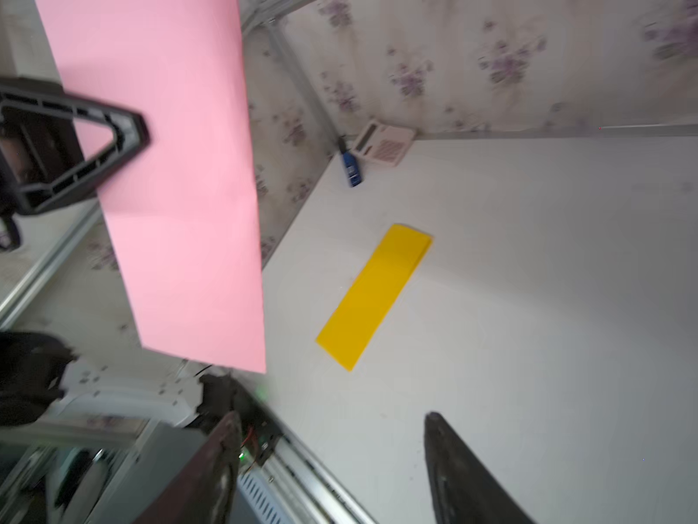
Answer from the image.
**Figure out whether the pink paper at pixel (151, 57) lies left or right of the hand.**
Left.

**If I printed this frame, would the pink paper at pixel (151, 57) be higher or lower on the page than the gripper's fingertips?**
Higher.

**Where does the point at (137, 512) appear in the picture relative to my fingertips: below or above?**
Below.

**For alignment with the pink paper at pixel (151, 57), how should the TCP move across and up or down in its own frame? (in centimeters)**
9.3 centimeters to the left and 10.8 centimeters up.

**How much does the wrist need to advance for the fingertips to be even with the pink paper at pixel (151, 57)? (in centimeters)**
11.7 centimeters.

